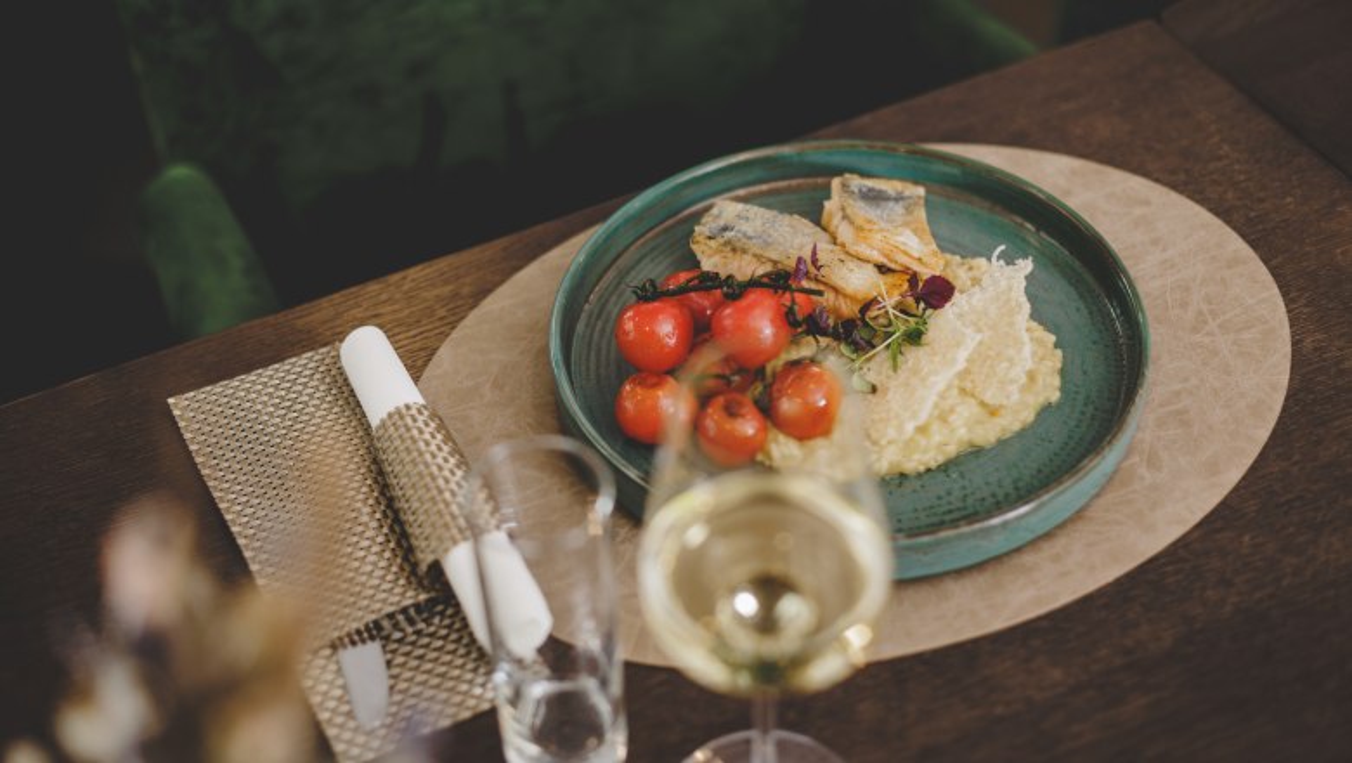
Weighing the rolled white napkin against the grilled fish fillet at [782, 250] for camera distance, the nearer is the rolled white napkin.
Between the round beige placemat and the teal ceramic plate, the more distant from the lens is the teal ceramic plate.
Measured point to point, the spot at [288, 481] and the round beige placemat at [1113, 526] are 0.36 meters apart.
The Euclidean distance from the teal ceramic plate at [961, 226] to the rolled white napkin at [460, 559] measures 0.32 meters.
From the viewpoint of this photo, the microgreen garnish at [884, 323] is 0.84 meters away.
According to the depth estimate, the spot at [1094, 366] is 0.82 meters from the camera.
